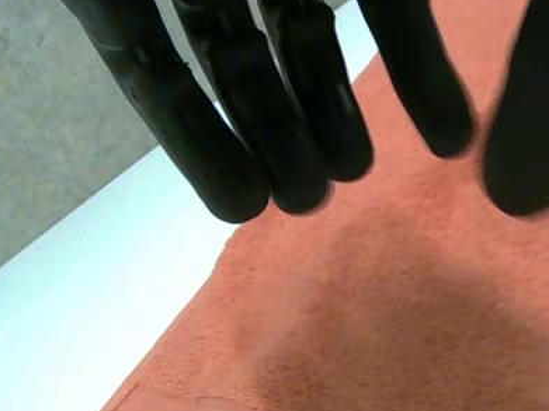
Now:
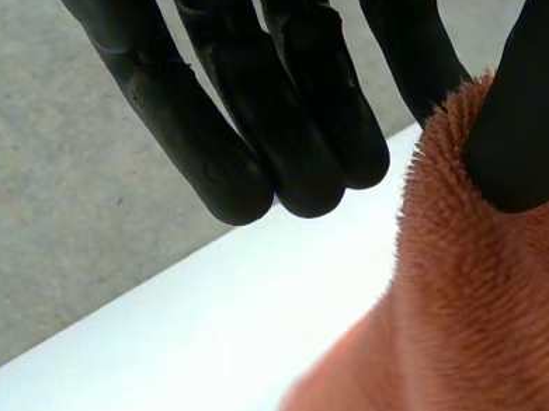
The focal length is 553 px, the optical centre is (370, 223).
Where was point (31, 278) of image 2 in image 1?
[33, 153]
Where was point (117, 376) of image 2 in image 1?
[139, 229]
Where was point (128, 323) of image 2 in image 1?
[143, 184]
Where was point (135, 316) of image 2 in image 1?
[149, 177]
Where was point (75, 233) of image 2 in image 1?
[69, 100]
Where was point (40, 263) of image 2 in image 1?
[38, 135]
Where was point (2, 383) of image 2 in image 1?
[26, 262]
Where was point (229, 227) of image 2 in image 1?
hidden
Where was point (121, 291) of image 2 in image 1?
[131, 160]
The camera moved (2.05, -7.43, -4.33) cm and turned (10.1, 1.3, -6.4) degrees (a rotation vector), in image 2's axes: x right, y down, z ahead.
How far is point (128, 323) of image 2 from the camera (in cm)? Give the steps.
In image 1: (143, 184)
Lens distortion: small
Without the rotation = (143, 184) rotated by (-10.1, -1.3, 6.4) degrees = (129, 256)
Parallax in y = 256 - 323 = -67 px
Pixels from centre = 256 - 223 = 33 px
Depth = (focal length × move down - pixels from centre × move ahead) / parallax = (553 × (-7.43) - 33 × (-4.33)) / (-67) = (-4108.79 - (-142.89)) / (-67) = -3965.9 / (-67) = 59.2 cm
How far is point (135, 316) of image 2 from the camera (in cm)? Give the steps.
In image 1: (149, 177)
Lens distortion: small
Without the rotation = (149, 177) rotated by (-10.1, -1.3, 6.4) degrees = (136, 249)
Parallax in y = 249 - 316 = -67 px
Pixels from centre = 249 - 223 = 26 px
Depth = (focal length × move down - pixels from centre × move ahead) / parallax = (553 × (-7.43) - 26 × (-4.33)) / (-67) = (-4108.79 - (-112.58)) / (-67) = -3996.21 / (-67) = 59.6 cm
